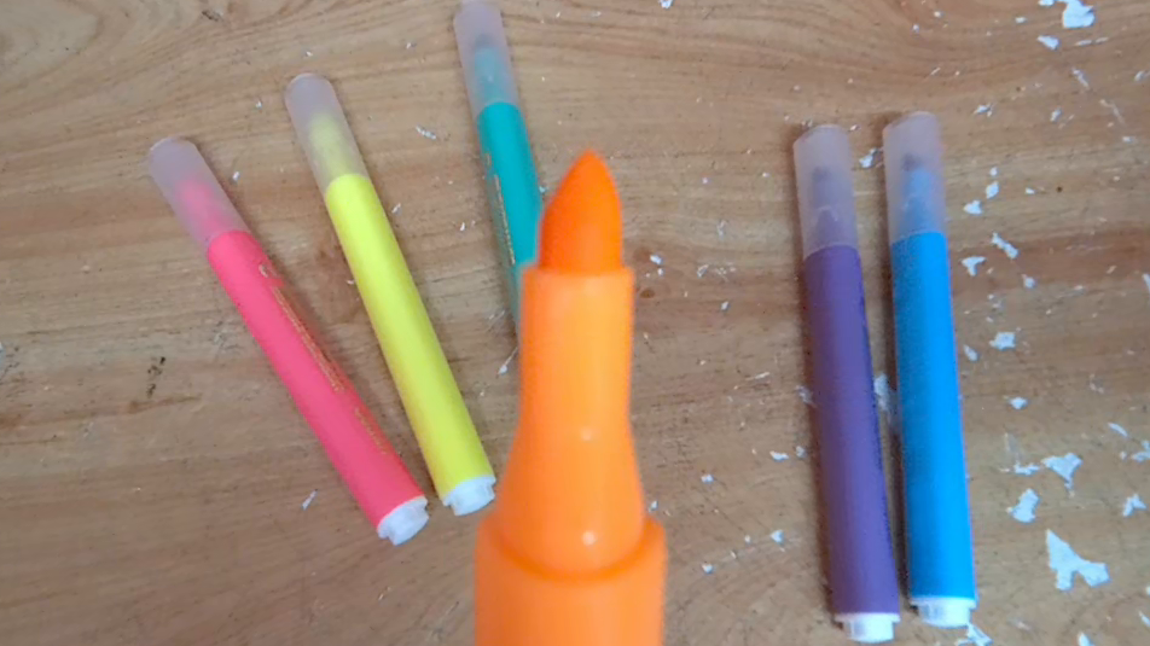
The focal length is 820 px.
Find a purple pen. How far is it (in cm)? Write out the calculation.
Position in the image: (857, 537)
Edge pixels: (814, 128), (869, 642)
Size in the image = √((869 - 814)² + (642 - 128)²) = 517 px
Physical size ≈ 13.4 cm
Distance from the camera = focal length · physical size / size in the image = 820 · 13.4 / 517 = 21.3 cm
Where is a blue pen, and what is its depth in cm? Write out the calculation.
Position in the image: (937, 522)
Edge pixels: (905, 117), (945, 626)
Size in the image = √((945 - 905)² + (626 - 117)²) = 511 px
Physical size ≈ 13.4 cm
Distance from the camera = focal length · physical size / size in the image = 820 · 13.4 / 511 = 21.5 cm
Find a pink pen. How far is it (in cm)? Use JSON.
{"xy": [366, 461], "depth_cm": 21.6}
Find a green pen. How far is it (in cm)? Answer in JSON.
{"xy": [511, 170], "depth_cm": 23.8}
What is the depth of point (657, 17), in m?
0.266
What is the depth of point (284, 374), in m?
0.226
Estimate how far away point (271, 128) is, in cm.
26.0
